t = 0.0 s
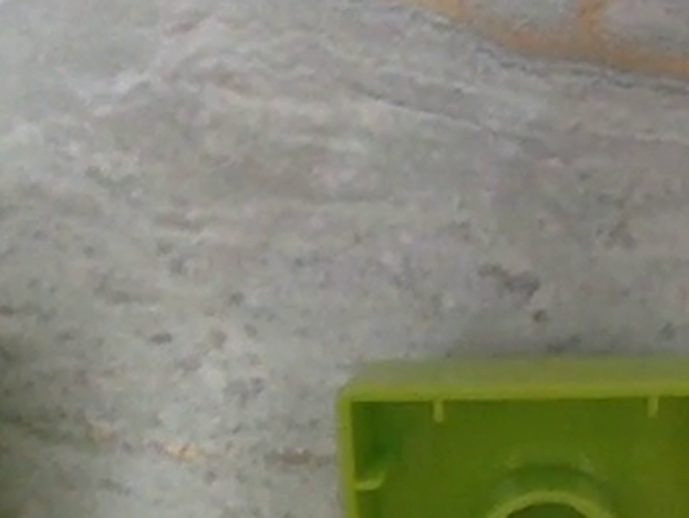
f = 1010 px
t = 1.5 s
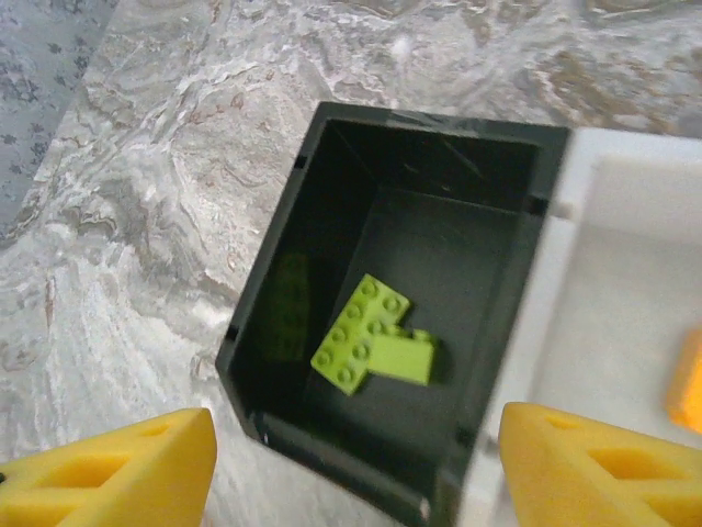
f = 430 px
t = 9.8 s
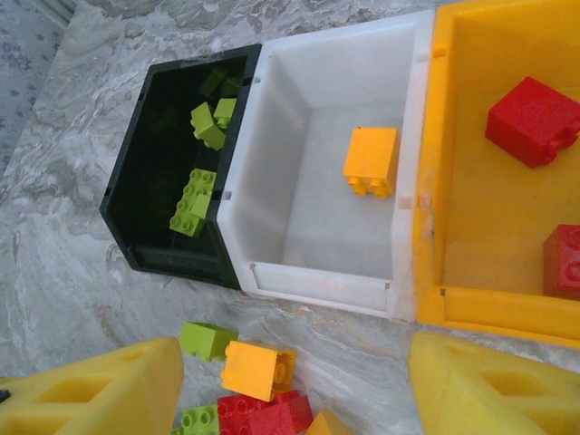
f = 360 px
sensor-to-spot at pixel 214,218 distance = 23.0 centimetres
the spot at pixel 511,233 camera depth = 22.1 centimetres
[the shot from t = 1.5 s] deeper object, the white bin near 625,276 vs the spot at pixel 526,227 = The white bin near 625,276
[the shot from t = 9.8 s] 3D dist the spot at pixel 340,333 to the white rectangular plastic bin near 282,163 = 13.5 centimetres
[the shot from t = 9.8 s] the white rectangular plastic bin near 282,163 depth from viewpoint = 28.1 centimetres
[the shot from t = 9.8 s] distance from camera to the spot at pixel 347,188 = 28.1 centimetres
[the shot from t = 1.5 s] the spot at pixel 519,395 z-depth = 14.8 centimetres
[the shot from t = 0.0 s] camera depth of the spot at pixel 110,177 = 9.4 centimetres
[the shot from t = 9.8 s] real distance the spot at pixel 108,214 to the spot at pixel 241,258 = 12.3 centimetres
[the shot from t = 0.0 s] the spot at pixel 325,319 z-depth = 9.2 centimetres
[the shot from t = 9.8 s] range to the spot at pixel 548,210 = 21.6 centimetres
